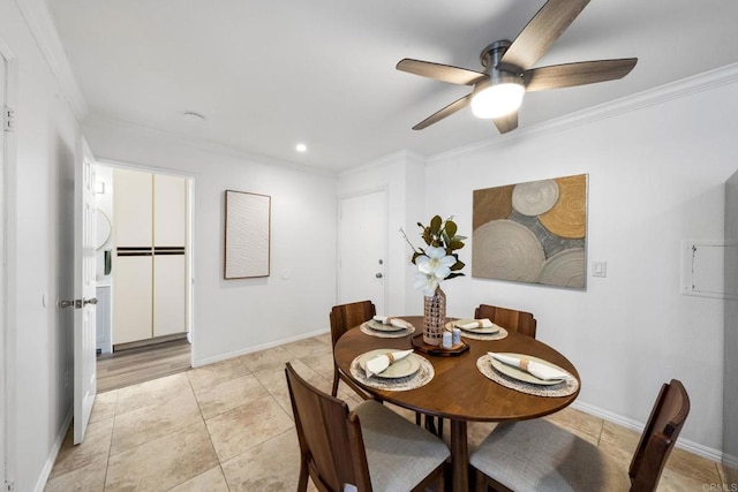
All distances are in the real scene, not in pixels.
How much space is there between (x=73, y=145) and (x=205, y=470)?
250 cm

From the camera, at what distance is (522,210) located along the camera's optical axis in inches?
97.8

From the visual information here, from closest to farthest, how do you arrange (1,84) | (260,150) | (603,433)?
1. (1,84)
2. (603,433)
3. (260,150)

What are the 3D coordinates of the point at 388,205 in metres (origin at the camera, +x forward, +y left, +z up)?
(3.30, -0.23, 0.48)

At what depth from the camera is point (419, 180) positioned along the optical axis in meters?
3.27

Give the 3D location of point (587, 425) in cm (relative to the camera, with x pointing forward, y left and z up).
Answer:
(202, -159, -131)

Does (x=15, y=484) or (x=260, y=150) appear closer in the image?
(x=15, y=484)

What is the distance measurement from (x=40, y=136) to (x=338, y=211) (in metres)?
2.89

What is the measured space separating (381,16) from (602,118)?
189 centimetres

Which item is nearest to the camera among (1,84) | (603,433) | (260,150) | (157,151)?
(1,84)

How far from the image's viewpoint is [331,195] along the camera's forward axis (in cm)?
401

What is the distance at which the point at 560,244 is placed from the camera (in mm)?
2270

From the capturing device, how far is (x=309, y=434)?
102 centimetres

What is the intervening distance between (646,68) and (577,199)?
2.89 ft

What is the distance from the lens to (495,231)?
2678mm

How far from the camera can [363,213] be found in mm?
3643

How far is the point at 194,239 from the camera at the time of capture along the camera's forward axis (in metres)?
2.88

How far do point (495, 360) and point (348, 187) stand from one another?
9.98 feet

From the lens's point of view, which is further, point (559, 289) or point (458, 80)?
point (559, 289)

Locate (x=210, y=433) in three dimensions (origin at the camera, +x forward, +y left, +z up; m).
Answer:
(1.89, 1.08, -1.28)

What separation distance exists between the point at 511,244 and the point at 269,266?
2687 mm

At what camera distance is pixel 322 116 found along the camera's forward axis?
232 centimetres

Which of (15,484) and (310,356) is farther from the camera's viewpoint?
(310,356)
